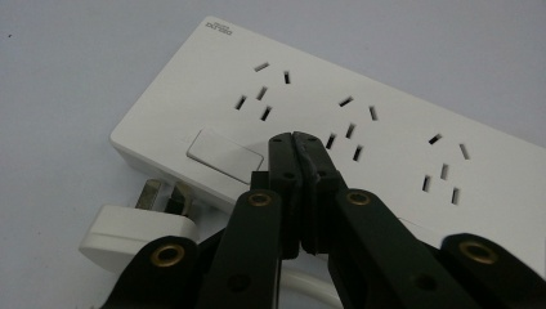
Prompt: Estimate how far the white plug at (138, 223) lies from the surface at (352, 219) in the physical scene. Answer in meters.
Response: Approx. 0.071 metres.

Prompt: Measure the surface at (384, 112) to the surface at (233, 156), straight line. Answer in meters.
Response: Approx. 0.073 metres.

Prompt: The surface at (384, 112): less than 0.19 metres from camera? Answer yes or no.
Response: Yes.

